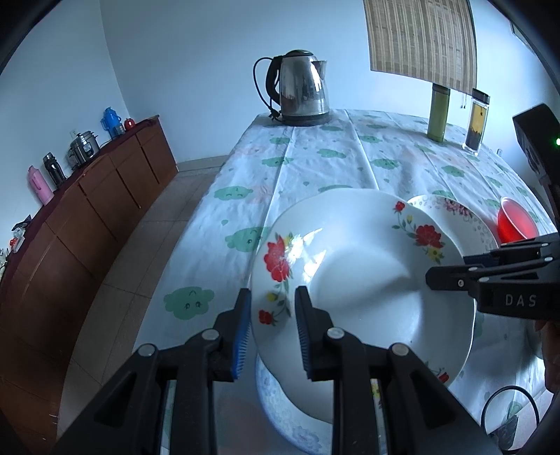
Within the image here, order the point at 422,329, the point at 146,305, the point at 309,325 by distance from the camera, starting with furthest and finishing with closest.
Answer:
the point at 146,305, the point at 422,329, the point at 309,325

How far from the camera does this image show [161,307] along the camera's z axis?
0.231 meters

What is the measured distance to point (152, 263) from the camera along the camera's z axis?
1405 millimetres

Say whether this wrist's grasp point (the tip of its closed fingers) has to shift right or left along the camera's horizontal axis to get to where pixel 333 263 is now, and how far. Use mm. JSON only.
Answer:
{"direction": "right", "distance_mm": 44}

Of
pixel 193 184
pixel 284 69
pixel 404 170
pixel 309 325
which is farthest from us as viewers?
pixel 193 184

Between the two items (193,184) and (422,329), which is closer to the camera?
(422,329)

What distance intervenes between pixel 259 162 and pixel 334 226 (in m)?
0.328

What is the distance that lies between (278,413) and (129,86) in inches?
109.92

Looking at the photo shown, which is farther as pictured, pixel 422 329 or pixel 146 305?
pixel 146 305

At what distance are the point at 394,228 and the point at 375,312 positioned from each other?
7.1 centimetres

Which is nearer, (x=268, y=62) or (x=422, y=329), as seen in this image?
(x=422, y=329)

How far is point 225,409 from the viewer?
0.148 m

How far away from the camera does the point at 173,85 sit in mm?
1546

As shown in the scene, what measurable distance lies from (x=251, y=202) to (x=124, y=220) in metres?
1.803

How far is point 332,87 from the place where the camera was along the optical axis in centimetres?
144.0

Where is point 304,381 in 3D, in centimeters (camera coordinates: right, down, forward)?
(1.6, 7.6, 9.6)

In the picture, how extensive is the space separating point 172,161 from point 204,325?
249.1 cm

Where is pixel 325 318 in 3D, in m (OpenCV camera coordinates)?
(0.023, 0.036, 0.091)

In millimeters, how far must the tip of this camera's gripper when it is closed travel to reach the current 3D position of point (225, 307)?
115

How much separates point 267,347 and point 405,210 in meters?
0.150

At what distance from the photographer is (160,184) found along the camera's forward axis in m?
2.045

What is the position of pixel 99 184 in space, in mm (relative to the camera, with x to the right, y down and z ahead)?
(-1400, -439, 1261)

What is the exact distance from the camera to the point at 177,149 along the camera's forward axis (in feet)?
7.012

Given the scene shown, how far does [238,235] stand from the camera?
0.976ft

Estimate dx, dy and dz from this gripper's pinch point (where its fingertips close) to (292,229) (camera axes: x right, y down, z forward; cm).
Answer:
(1.3, -4.2, 1.5)

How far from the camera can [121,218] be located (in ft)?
5.057

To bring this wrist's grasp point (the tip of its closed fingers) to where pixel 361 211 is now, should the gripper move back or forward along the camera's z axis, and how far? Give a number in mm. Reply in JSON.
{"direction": "forward", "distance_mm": 29}
